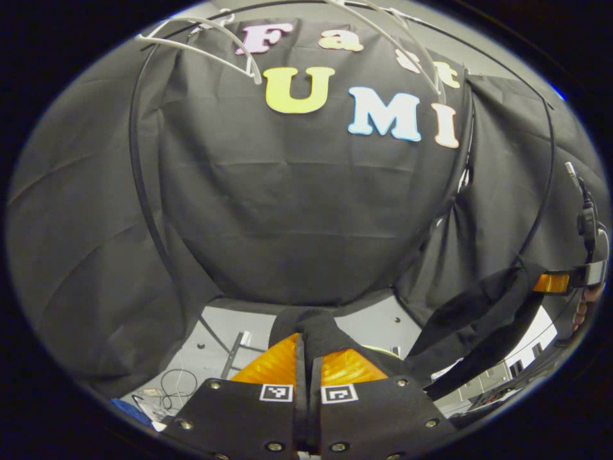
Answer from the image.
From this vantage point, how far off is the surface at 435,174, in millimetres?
709 millimetres
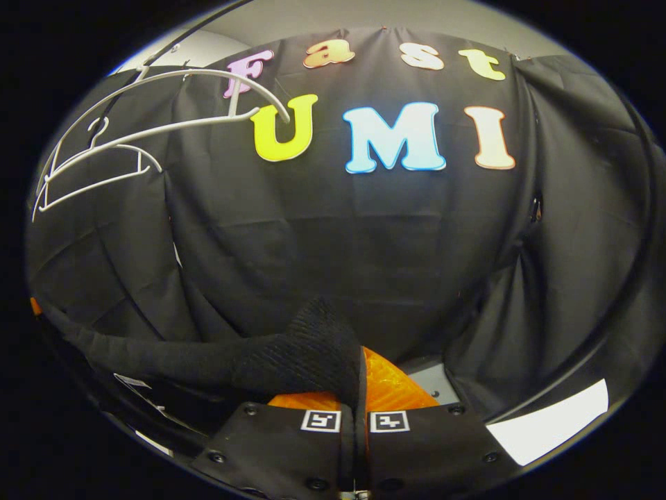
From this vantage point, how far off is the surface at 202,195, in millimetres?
829 millimetres
